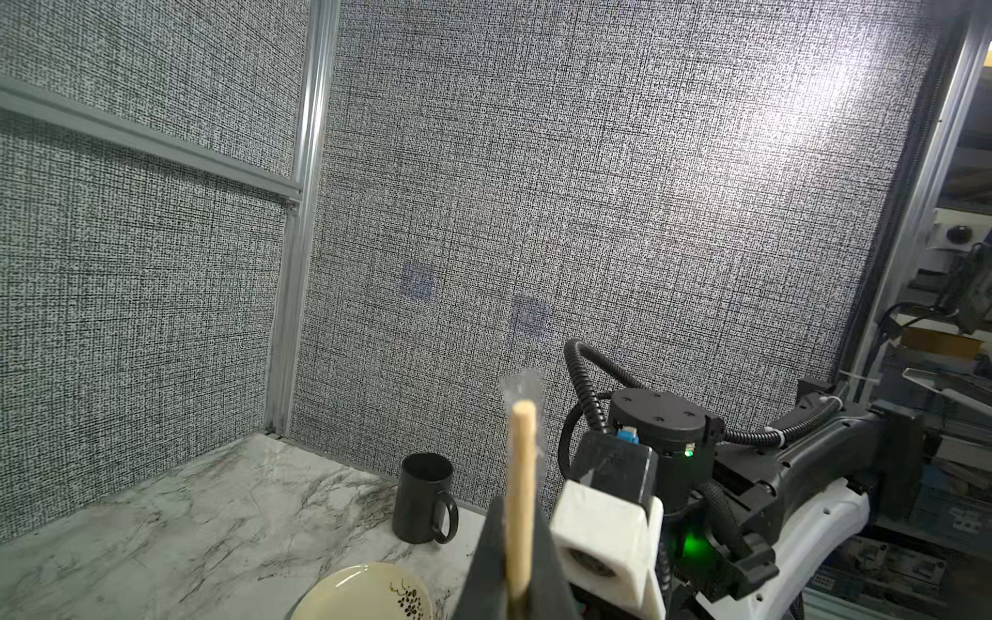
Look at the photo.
Query: Estimate how far the black mug at pixel [415, 472] lies from the cream plate at pixel [377, 590] in the physical scene. Measure in millimeters. Tell me briefly.
Result: Around 156 millimeters, point to point.
Query: How far from the camera would you say the black mug is (millimeters)? Tell me briefly.
Result: 550 millimeters from the camera.
Query: What distance separates the cream plate from the camera (millimeters)? Tell me briefly.
Result: Its depth is about 414 millimeters.
Query: 100 millimeters of clearance, enough for the black mug?
Result: Yep
